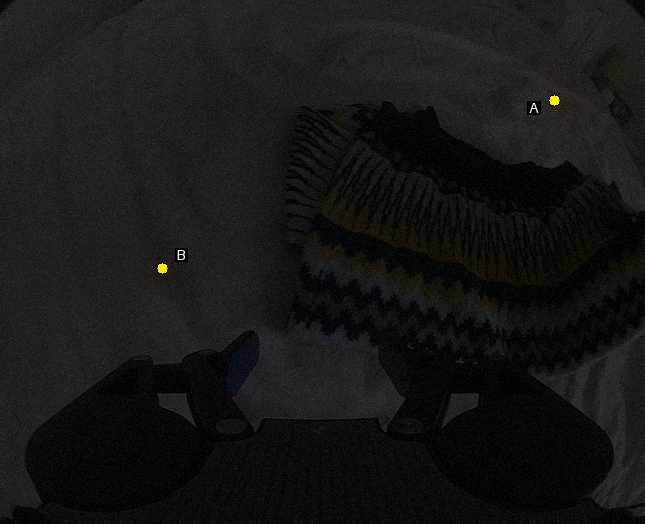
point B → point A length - 82.9 cm
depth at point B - 18.4 cm
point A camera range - 47.5 cm
